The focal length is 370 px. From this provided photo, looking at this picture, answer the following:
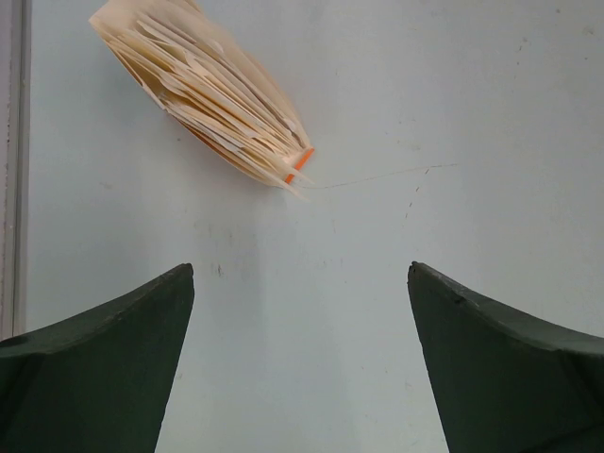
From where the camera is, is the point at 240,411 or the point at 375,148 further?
the point at 375,148

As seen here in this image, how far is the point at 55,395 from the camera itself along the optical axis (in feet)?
0.222

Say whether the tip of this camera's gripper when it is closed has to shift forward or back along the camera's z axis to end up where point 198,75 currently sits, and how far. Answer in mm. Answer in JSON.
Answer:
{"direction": "forward", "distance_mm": 92}

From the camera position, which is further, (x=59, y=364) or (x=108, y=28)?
(x=108, y=28)

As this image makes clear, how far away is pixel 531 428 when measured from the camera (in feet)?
0.234

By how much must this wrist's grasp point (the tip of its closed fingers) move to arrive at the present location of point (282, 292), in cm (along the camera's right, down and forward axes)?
(-1.8, 3.6, 16.9)

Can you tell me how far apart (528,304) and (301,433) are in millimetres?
220

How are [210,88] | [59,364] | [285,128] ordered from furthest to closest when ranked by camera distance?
[285,128]
[210,88]
[59,364]

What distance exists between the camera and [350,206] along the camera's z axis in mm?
329

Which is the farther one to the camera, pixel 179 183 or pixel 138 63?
pixel 179 183

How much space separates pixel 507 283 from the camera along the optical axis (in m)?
0.316

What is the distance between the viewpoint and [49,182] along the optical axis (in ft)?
1.110

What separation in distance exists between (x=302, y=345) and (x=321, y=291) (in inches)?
1.91

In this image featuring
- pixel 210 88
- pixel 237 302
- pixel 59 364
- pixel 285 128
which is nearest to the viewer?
pixel 59 364

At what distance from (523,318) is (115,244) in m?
0.326

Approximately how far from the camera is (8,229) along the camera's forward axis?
1.123 feet

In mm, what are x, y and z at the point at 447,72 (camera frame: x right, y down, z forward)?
(136, -150, 349)

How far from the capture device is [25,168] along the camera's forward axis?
344 mm

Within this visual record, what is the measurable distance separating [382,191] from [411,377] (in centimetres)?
16.1

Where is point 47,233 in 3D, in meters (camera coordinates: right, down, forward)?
(-0.233, 0.004, 0.331)

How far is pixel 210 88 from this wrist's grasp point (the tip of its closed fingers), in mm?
139

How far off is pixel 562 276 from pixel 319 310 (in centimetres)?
21.3

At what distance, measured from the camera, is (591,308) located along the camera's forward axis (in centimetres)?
31.1

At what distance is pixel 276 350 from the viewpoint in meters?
0.311

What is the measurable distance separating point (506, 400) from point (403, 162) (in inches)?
10.93

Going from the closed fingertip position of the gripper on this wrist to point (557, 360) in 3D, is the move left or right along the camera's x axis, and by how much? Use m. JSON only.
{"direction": "right", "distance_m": 0.045}

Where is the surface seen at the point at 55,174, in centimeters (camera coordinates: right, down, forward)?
(-23.3, -5.1, 34.0)
